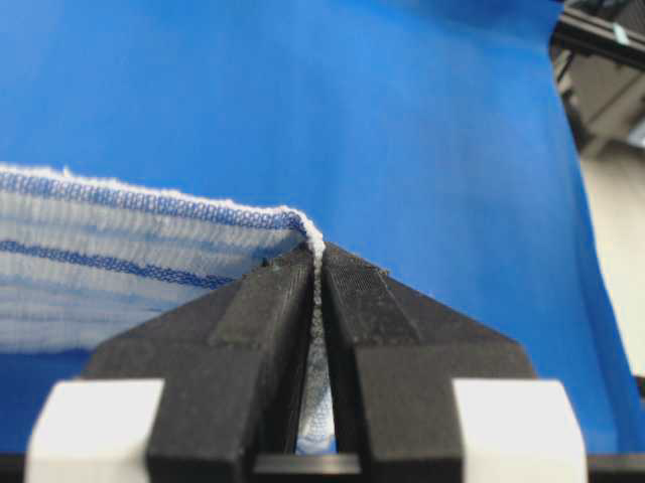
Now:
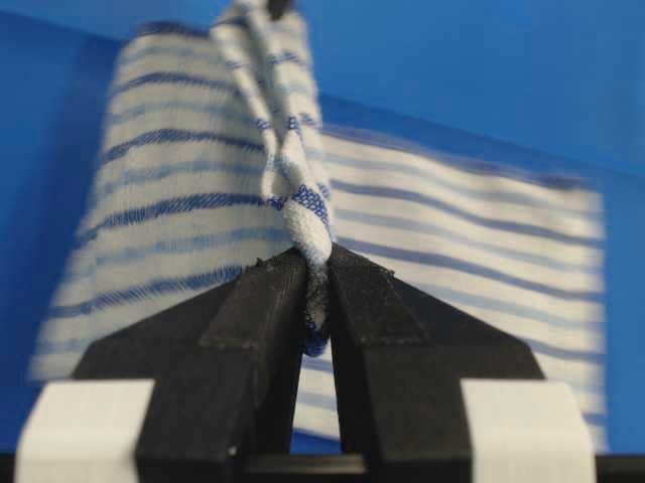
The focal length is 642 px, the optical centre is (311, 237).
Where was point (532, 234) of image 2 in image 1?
out of view
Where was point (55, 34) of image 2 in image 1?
out of view
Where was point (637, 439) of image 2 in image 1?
out of view
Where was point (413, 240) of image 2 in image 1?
out of view
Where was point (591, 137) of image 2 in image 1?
hidden
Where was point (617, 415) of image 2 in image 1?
out of view
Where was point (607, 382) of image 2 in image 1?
out of view
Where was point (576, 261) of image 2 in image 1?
out of view
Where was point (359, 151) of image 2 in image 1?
out of view
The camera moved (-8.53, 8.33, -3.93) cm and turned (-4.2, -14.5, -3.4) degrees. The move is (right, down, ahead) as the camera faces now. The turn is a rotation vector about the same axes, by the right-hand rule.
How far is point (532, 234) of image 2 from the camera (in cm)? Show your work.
Match in image 1: out of view, so can't triangulate
Depth ≈ 27.9 cm
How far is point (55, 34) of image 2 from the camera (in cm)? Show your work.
Match in image 1: out of view, so can't triangulate
Depth ≈ 28.8 cm
